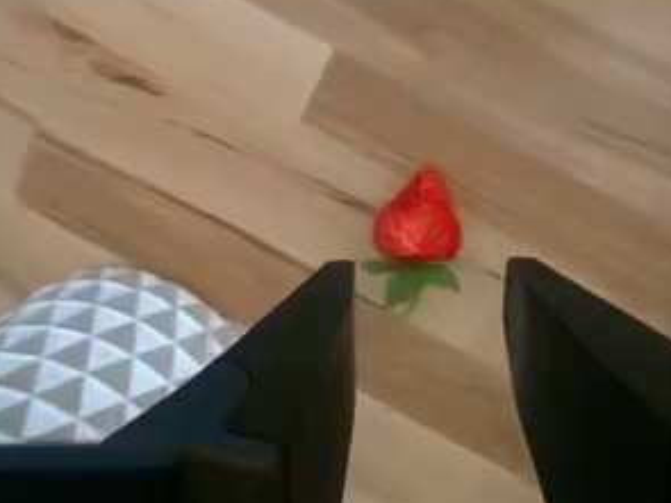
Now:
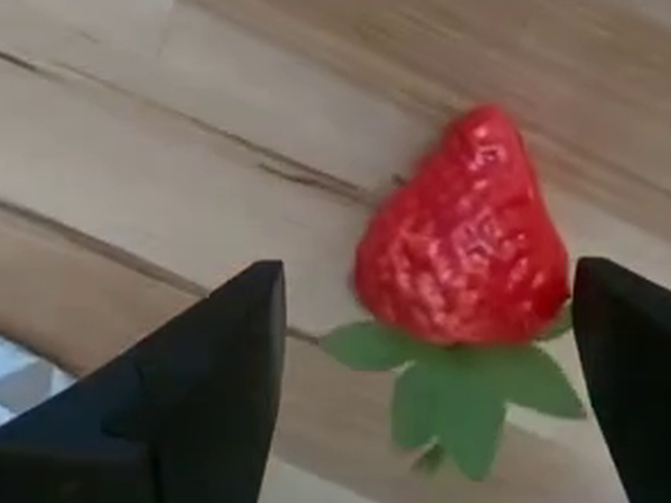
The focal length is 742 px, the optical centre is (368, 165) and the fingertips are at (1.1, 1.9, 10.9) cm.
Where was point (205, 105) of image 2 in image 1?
[308, 167]
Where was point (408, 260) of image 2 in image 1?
[393, 231]
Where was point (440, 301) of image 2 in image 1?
[406, 246]
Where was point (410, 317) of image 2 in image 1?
[394, 253]
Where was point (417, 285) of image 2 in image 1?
[397, 241]
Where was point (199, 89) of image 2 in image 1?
[307, 160]
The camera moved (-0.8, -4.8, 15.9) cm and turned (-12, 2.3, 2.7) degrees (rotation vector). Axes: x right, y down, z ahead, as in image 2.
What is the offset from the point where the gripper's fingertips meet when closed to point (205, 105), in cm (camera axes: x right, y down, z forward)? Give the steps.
In image 1: (308, 167)
Lens distortion: small
Corrected for the turn = (308, 167) rotated by (12, -2.3, -2.7) degrees = (273, 13)
Shift in y = 13 - 105 = -92 px
Pixels from centre = 13 - 165 = -152 px
Depth = (focal length * move down - pixels from centre * move ahead) / shift = (742 * (-4.8) - (-152) * 15.9) / (-92) = (-3561.6 - (-2416.8)) / (-92) = -1144.8 / (-92) = 12.4 cm
Right of the camera = (x - centre x) * depth / focal length = (205 - 368) * 12.4 / 742 = -2.7 cm
Down from the camera = (y - centre y) * depth / focal length = (105 - 165) * 12.4 / 742 = -1.0 cm
Offset = (right, down, depth) - fingertips = (-2.7, -1.0, 12.4) - (1.1, 1.9, 10.9) = (-3.8, -2.9, 1.5) cm
Between the fingers? no
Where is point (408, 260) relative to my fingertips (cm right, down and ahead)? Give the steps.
In image 1: (393, 231)
Lens distortion: small
Corrected for the turn = (393, 231) rotated by (12, -2.3, -2.7) degrees = (363, 74)
Shift in y = 74 - 260 = -186 px
Pixels from centre = 74 - 165 = -91 px
Depth = (focal length * move down - pixels from centre * move ahead) / shift = (742 * (-4.8) - (-91) * 15.9) / (-186) = (-3561.6 - (-1446.9)) / (-186) = -2114.7 / (-186) = 11.4 cm
Right of the camera = (x - centre x) * depth / focal length = (408 - 368) * 11.4 / 742 = 0.6 cm
Down from the camera = (y - centre y) * depth / focal length = (260 - 165) * 11.4 / 742 = 1.5 cm
Offset = (right, down, depth) - fingertips = (0.6, 1.5, 11.4) - (1.1, 1.9, 10.9) = (-0.5, -0.4, 0.5) cm
Between the fingers? maybe
